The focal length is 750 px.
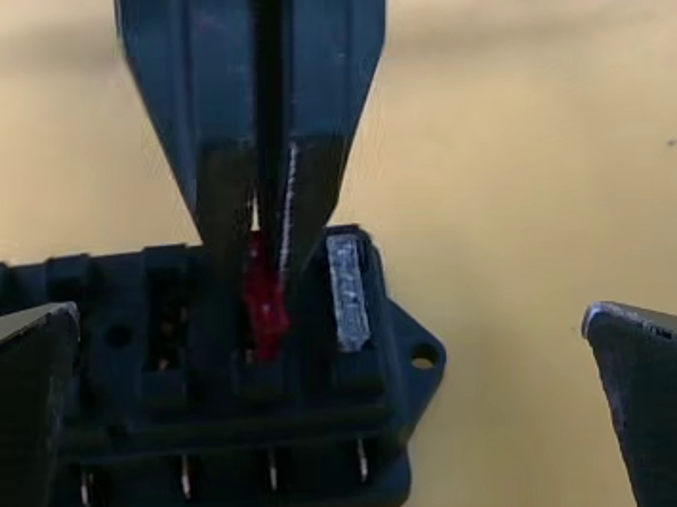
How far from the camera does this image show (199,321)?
12.5 cm

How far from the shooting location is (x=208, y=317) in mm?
126

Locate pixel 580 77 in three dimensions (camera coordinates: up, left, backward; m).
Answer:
(0.043, -0.059, -0.192)

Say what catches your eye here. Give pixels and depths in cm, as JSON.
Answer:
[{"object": "red fuse", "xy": [262, 302], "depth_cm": 11.1}, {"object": "fuse box", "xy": [151, 378], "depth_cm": 11.6}]

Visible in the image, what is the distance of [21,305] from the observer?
4.84 inches

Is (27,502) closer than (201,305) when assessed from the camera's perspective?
Yes

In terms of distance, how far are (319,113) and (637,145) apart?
0.11m

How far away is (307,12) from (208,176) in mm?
23

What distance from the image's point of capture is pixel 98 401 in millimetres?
117

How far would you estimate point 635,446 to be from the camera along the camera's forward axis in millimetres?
95

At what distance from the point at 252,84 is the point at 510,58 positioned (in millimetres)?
121

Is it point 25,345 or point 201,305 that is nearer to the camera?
point 25,345

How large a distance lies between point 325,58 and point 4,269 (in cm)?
7.0

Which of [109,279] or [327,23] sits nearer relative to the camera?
[327,23]

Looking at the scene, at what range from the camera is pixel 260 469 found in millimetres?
126

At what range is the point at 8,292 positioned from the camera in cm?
12.3

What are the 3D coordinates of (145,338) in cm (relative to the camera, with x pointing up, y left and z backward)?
(-1.4, 3.2, -12.3)

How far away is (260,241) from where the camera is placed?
10.8 centimetres
